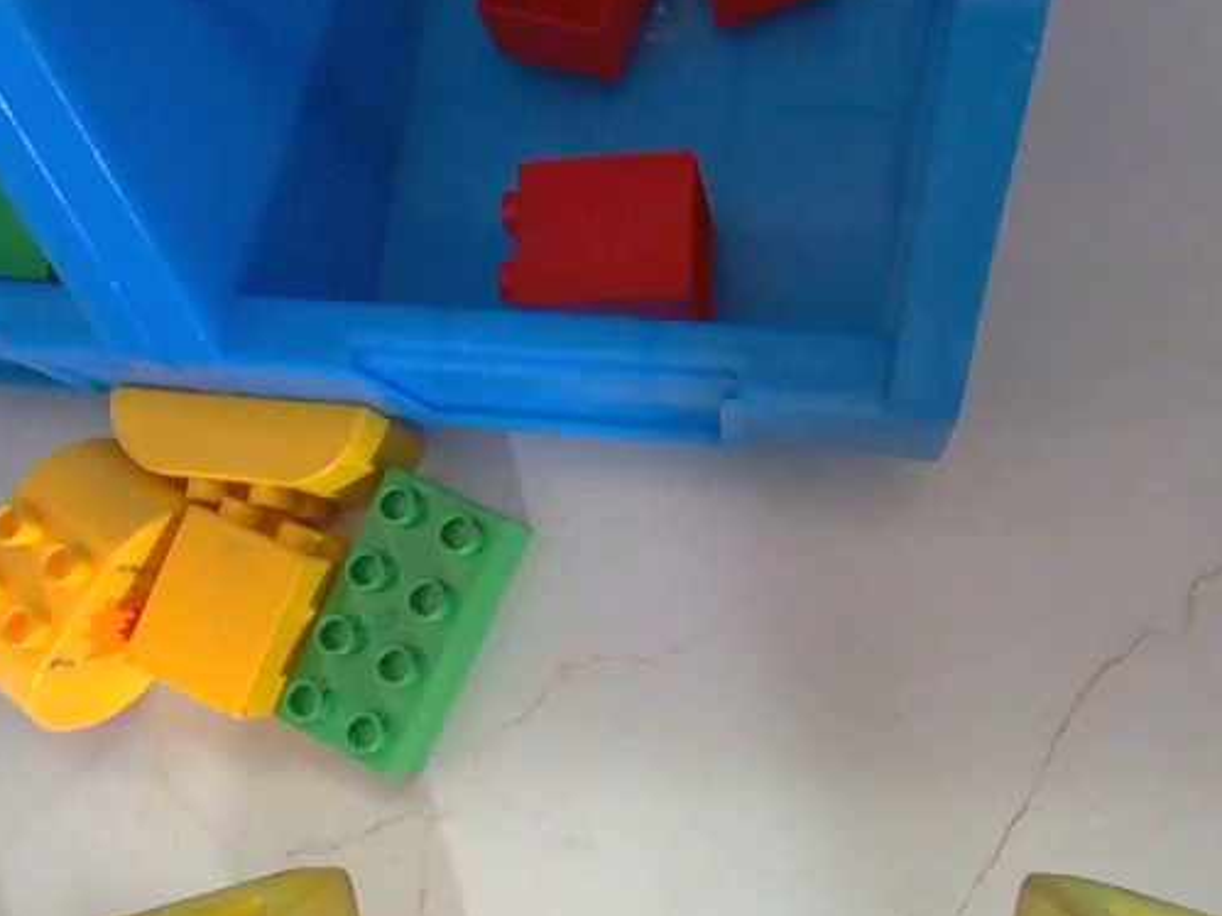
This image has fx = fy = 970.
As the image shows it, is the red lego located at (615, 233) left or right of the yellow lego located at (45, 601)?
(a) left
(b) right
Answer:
(b) right
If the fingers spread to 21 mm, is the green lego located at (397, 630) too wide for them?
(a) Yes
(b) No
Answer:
(a) Yes
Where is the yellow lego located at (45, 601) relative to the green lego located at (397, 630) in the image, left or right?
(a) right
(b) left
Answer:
(b) left
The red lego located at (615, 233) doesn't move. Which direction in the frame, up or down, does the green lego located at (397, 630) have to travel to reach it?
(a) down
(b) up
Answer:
(b) up
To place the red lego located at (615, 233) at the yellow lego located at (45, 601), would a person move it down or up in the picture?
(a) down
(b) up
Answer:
(a) down
